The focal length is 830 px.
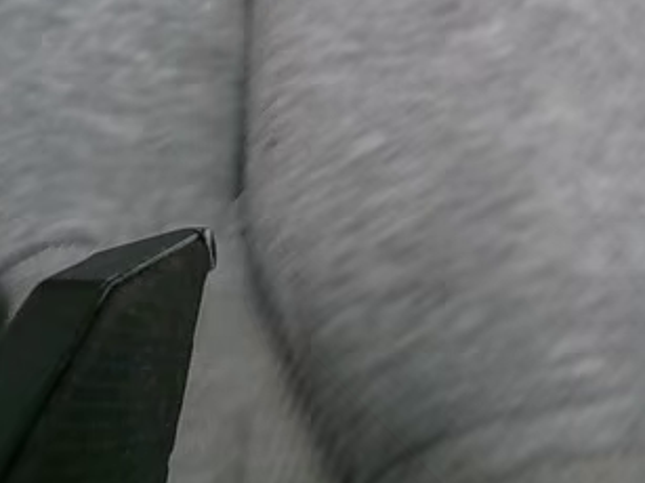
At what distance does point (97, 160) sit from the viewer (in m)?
0.157

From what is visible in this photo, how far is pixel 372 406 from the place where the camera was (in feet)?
0.355

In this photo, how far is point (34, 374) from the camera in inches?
2.76

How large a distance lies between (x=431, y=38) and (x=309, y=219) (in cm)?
3.3

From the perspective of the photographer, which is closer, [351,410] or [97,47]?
[351,410]

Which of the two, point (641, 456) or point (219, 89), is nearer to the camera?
point (641, 456)

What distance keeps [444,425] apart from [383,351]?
0.040 ft

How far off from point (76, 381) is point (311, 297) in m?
0.047

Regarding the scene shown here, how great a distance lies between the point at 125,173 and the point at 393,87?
5.8 centimetres

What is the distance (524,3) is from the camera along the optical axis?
0.402 feet

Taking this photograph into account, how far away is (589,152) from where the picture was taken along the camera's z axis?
0.357 ft

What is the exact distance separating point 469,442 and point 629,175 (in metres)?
0.042

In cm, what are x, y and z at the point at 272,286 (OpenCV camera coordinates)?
(-0.7, 0.6, 12.1)

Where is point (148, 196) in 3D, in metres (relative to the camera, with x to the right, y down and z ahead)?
(-0.030, -0.008, 0.151)

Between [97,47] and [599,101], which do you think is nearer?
[599,101]

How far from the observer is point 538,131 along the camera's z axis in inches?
4.33

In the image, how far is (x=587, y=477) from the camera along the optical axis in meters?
0.095

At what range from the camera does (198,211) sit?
5.85 inches

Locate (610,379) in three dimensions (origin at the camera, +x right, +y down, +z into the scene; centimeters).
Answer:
(3.4, 1.6, 9.6)

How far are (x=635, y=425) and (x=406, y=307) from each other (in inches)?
1.22

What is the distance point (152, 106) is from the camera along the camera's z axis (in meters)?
0.163
